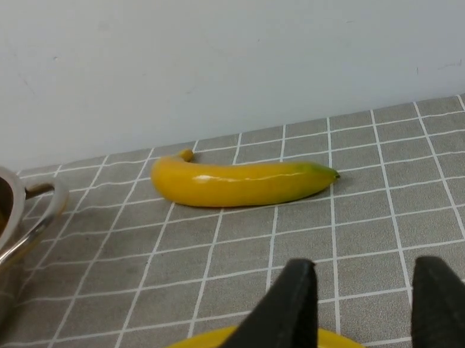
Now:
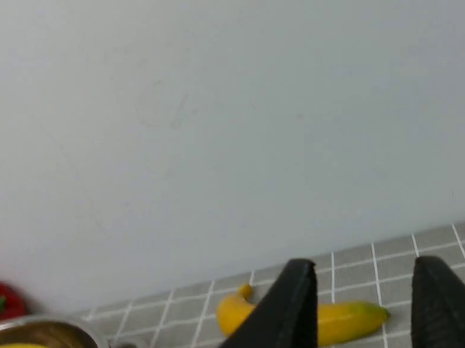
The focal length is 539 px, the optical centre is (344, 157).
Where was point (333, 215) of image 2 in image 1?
[287, 82]
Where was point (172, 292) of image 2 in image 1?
[107, 157]
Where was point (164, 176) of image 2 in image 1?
[95, 22]
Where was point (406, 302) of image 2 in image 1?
[358, 168]
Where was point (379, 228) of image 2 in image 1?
[336, 100]
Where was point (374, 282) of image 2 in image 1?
[326, 151]
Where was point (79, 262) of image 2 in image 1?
[2, 118]
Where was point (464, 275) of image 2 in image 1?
[422, 145]
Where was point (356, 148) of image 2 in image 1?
[315, 4]
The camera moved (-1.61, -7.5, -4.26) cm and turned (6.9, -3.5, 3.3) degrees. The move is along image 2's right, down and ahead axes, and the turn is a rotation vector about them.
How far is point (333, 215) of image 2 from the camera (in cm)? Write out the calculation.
In image 1: (287, 82)
Lens distortion: small
Without the rotation = (287, 82) rotated by (-6.9, 3.5, -3.3) degrees = (318, 150)
Shift in y = 150 − 215 = -65 px
Pixels from centre = 150 − 157 = -7 px
Depth = (focal length × move down − pixels from centre × move ahead) ÷ shift = (539 × (-7.5) − (-7) × (-4.26)) ÷ (-65) = (-4042.5 − 29.82) ÷ (-65) = -4072.32 ÷ (-65) = 62.7 cm
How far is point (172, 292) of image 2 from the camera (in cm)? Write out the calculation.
In image 1: (107, 157)
Lens distortion: small
Without the rotation = (107, 157) rotated by (-6.9, 3.5, -3.3) degrees = (146, 234)
Shift in y = 234 − 292 = -58 px
Pixels from centre = 234 − 157 = 77 px
Depth = (focal length × move down − pixels from centre × move ahead) ÷ shift = (539 × (-7.5) − 77 × (-4.26)) ÷ (-58) = (-4042.5 − (-328.02)) ÷ (-58) = -3714.48 ÷ (-58) = 64.0 cm
